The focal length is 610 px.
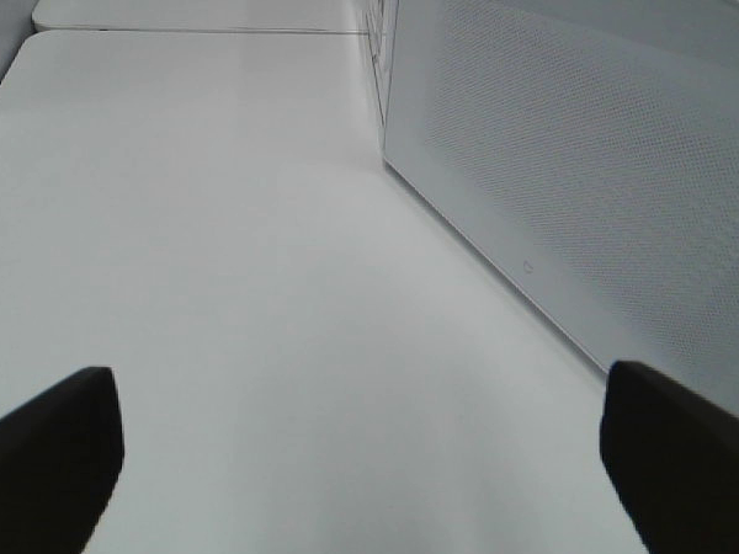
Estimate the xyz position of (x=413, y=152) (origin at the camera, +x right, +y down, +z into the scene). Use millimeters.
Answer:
(36, -102, 492)

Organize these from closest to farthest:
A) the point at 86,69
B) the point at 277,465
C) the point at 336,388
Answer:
the point at 277,465 → the point at 336,388 → the point at 86,69

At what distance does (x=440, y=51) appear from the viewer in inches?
16.22

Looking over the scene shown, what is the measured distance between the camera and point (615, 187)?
13.19 inches

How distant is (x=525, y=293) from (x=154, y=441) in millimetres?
267

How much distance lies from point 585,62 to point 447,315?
0.20m

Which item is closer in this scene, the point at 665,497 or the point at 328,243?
the point at 665,497

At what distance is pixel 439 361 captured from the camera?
0.41 meters

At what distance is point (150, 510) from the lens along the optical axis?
0.34 meters

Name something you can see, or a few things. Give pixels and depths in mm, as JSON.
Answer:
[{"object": "white table", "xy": [217, 250], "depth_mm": 466}, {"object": "white dotted panel", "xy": [588, 164], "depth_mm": 344}]

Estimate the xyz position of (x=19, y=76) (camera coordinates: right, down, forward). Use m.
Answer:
(-0.345, -0.197, 0.593)

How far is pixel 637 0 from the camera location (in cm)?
28.0

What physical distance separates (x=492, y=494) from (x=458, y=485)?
0.02 meters

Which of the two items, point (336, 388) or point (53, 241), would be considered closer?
point (336, 388)

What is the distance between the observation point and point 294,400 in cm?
38.9

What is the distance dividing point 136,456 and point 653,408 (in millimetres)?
325

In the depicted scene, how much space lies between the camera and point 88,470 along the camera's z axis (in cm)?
10.8

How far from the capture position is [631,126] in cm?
31.0
